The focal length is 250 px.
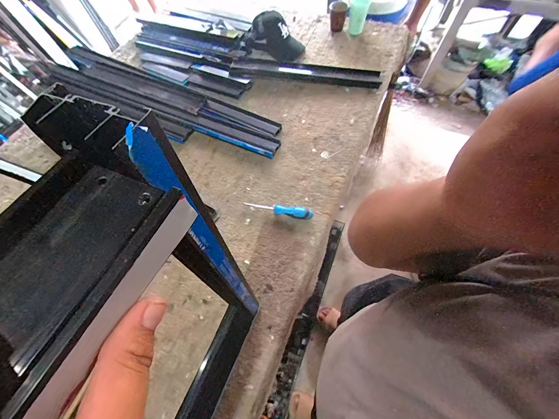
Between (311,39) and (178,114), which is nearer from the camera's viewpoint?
(178,114)

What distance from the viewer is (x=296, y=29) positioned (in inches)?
45.02

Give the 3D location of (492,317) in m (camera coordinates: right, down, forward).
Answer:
(0.169, 0.086, 0.198)

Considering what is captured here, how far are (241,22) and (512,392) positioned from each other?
4.500 feet

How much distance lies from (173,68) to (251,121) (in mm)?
469

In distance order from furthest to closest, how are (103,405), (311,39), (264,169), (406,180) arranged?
(406,180), (311,39), (264,169), (103,405)

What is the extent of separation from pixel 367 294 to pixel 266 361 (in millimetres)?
280

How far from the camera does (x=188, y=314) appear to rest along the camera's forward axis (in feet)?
2.047

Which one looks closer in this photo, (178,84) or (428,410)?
(428,410)

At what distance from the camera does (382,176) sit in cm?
174.3

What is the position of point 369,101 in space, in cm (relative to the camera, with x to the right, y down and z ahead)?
(33.9, -40.5, 94.2)

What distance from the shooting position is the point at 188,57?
1.045 metres

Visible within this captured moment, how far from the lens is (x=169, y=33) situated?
3.733 feet

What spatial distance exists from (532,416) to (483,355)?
0.040m

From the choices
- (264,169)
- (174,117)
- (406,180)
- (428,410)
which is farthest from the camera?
(406,180)

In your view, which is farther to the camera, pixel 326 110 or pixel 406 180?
pixel 406 180

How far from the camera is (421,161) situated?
175.3 centimetres

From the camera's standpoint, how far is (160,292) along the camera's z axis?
25.02 inches

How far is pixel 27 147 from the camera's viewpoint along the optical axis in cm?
92.0

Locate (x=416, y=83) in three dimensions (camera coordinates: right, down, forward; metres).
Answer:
(1.285, -1.183, 2.345)

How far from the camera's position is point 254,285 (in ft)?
2.131

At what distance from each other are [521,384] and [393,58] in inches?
49.44

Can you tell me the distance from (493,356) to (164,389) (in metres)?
0.644
